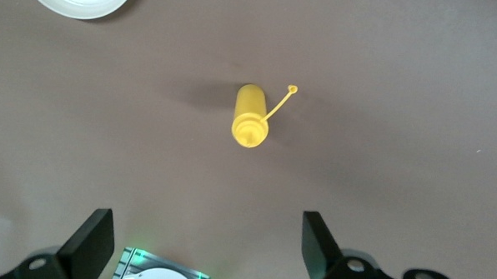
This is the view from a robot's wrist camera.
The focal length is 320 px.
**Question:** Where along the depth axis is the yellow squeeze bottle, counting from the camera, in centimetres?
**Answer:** 40.1

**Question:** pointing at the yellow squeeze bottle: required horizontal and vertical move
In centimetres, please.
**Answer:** right by 3.5, up by 0.2

